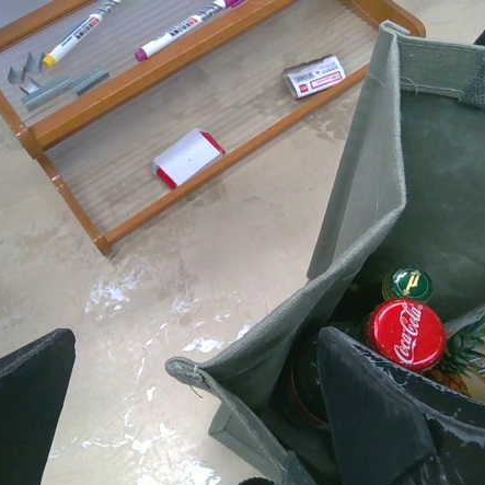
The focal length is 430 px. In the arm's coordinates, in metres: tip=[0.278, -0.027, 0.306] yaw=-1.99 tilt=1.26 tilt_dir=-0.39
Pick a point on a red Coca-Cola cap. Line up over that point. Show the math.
Red Coca-Cola cap: pixel (406, 334)
Spot straight below the gripper: (231, 415)
Offset right in the picture ≈ 0.075 m
Offset up in the picture ≈ 0.002 m
Picture right, in the arm's axes = (cos(yaw), sin(yaw)) = (cos(-1.99), sin(-1.99)) = (-0.407, -0.913)
Picture up, in the arm's axes = (-sin(yaw), cos(yaw)) = (0.913, -0.407)
Move = offset right × picture right + offset up × picture up = 0.075 × (-0.407, -0.913) + 0.002 × (0.913, -0.407) = (-0.029, -0.069) m
Target = tip + move = (0.278, -0.027) + (-0.029, -0.069) = (0.249, -0.096) m
Distance to move = √((-0.029)² + (-0.069)²) = 0.075 m
Already lined up (within 0.02 m)? 0.075 ≥ 0.02, so no
